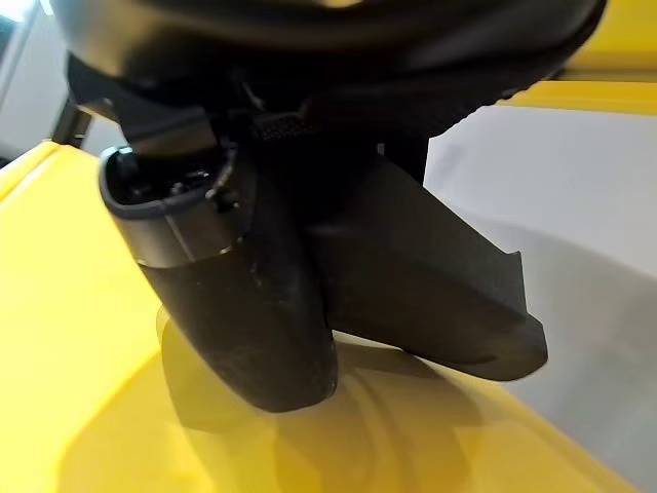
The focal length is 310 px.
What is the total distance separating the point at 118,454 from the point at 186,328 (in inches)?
2.10

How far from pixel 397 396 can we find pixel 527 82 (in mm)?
99

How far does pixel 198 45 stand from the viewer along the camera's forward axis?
4.9cm

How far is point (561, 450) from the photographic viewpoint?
0.381 feet

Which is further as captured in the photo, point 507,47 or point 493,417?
point 493,417

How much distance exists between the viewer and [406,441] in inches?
3.96

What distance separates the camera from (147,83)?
5.7 centimetres

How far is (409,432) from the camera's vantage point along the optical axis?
103mm

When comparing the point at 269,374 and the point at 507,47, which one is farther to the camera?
the point at 269,374

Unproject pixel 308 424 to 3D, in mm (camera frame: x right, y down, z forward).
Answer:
(-6, 53, 98)

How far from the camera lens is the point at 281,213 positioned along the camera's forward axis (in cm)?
6.6

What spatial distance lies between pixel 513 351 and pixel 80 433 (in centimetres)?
14.7

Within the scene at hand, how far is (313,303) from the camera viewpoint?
0.08 m

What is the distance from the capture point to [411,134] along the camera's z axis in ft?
0.23

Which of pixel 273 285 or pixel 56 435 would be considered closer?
pixel 273 285

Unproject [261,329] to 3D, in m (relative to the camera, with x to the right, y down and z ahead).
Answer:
(-0.016, 0.017, 0.073)

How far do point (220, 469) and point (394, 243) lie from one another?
81mm

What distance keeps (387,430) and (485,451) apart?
3.4 cm

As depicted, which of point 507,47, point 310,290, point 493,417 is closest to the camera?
point 507,47

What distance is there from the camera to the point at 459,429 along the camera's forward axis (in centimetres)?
10.7

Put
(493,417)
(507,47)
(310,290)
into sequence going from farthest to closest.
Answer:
(493,417) > (310,290) > (507,47)

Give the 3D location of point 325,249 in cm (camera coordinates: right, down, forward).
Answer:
(-0.1, -0.2, 7.4)
